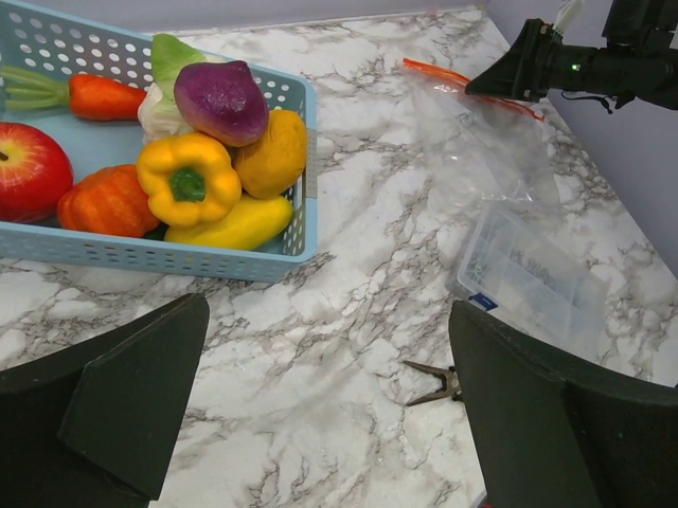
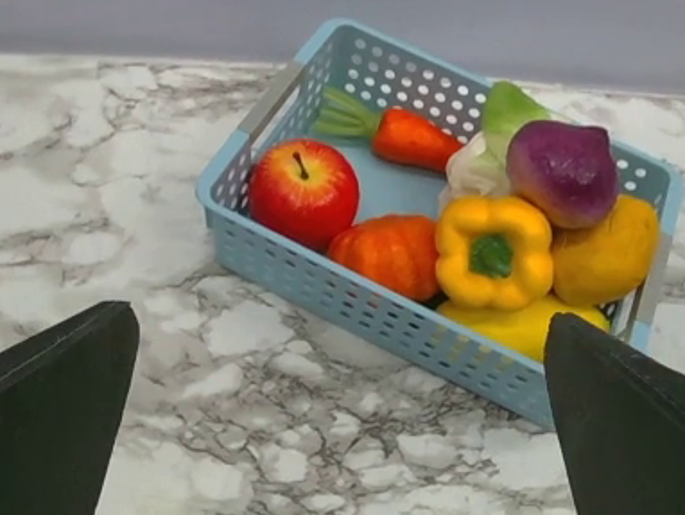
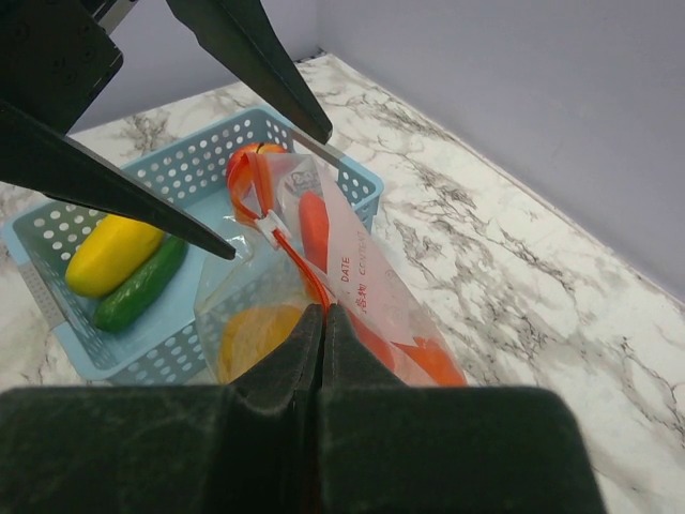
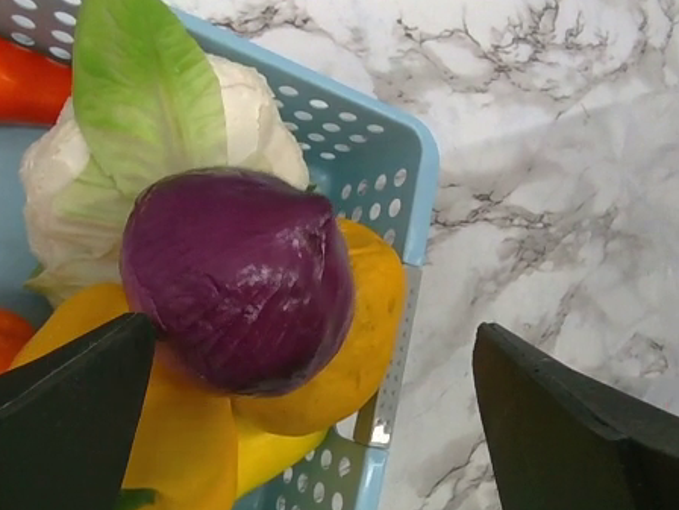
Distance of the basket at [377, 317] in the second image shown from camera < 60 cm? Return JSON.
{"answer": true}
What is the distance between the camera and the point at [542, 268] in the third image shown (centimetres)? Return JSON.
{"answer_cm": 44.9}
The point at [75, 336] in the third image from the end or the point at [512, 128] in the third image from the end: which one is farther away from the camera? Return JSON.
{"answer": "point at [512, 128] in the third image from the end"}
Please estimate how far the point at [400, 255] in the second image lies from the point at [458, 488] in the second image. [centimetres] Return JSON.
{"answer_cm": 15.5}
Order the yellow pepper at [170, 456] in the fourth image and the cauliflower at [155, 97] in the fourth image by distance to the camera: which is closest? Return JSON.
{"answer": "yellow pepper"}
